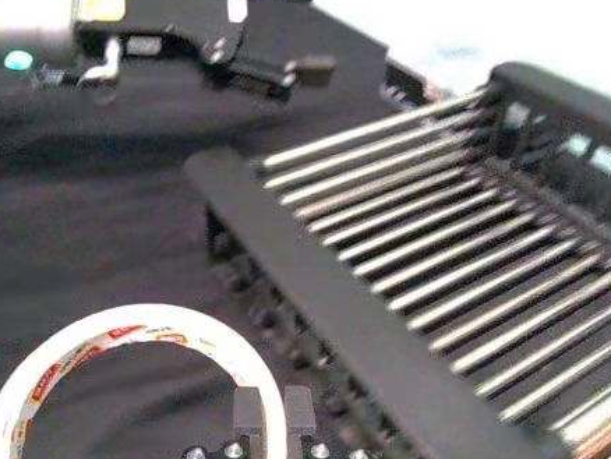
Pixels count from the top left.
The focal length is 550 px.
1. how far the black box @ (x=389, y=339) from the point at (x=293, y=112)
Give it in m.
0.356 meters
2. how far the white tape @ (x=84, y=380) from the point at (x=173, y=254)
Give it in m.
0.106 meters
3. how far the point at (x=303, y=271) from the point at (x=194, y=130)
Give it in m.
0.299 meters
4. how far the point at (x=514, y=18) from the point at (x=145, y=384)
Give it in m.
0.442 meters
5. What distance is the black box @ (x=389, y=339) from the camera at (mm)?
201 millimeters
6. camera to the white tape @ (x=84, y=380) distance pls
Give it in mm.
279 millimeters
